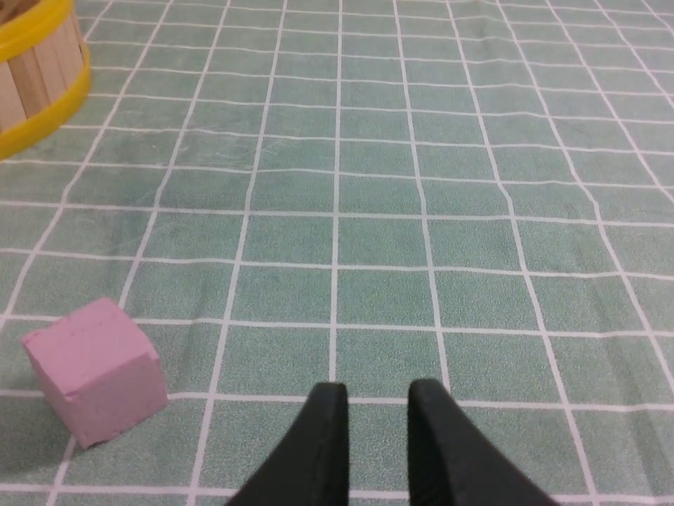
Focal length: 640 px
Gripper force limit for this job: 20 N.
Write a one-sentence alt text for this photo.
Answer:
A pink block sits on a green surface marked with a white grid, with a round yellow-rimmed object in the corner and dark gripper fingers at the bottom.
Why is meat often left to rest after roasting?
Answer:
So it keeps more of its juices
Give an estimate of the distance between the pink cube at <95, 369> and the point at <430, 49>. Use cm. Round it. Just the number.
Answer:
39
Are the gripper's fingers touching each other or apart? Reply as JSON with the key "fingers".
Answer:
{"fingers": "apart"}
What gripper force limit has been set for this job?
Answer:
20 N
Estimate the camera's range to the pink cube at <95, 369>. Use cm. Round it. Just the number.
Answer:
23
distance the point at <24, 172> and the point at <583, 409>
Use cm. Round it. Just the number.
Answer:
33
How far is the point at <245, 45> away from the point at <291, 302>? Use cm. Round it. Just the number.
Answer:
29
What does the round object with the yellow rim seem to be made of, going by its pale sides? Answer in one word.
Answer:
Wood
